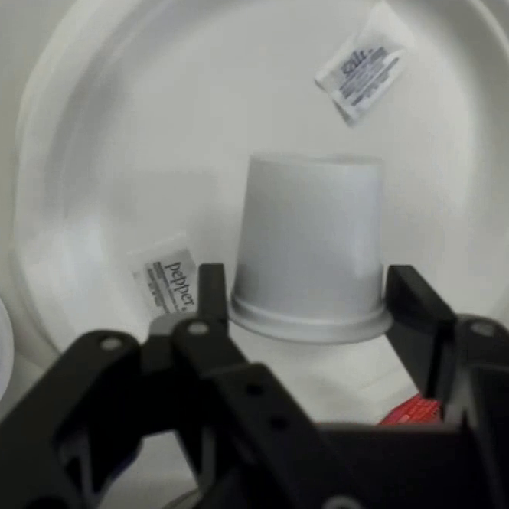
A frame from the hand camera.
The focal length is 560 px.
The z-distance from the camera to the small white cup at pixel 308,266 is 15.8 centimeters.
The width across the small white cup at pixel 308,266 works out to 4.1 centimeters.
